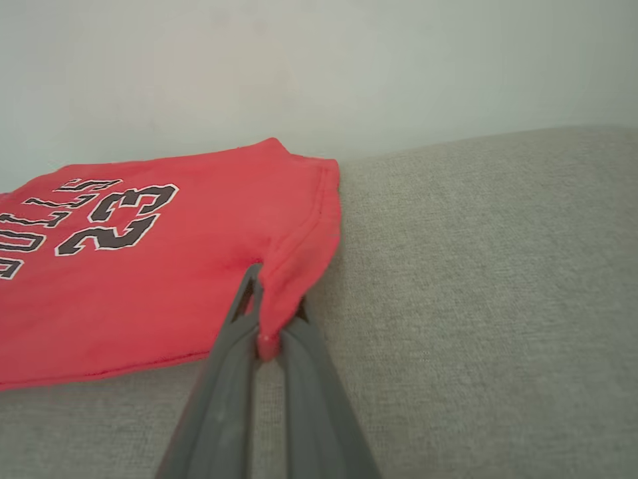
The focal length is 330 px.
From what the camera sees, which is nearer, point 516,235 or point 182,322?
point 182,322

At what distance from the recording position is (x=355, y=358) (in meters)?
0.16

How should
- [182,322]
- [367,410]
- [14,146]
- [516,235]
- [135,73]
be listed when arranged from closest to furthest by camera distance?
1. [367,410]
2. [182,322]
3. [516,235]
4. [135,73]
5. [14,146]

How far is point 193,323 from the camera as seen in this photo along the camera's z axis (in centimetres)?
16.2

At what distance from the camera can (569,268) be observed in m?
0.18

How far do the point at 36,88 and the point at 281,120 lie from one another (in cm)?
30.6

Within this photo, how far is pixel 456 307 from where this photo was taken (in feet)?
0.57

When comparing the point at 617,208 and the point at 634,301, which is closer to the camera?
the point at 634,301

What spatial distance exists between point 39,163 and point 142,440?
0.48m

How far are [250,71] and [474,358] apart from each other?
1.206ft

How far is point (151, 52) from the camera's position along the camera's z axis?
0.35m

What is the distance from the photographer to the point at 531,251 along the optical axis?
195 mm

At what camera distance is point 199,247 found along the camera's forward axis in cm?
20.4

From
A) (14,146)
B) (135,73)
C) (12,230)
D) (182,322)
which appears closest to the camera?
(182,322)

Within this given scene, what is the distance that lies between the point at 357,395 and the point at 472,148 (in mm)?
236

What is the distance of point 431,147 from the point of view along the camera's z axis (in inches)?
11.90

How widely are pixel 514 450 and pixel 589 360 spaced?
0.06 meters

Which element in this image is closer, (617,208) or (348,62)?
(617,208)

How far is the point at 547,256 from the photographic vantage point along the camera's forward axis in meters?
0.19

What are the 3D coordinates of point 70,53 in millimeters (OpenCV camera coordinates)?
(-284, -214, 334)

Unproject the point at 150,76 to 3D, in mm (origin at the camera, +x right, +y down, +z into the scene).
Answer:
(-200, -196, 365)

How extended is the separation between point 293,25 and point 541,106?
33.6 centimetres

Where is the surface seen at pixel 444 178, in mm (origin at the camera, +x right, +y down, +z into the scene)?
(93, -46, 256)
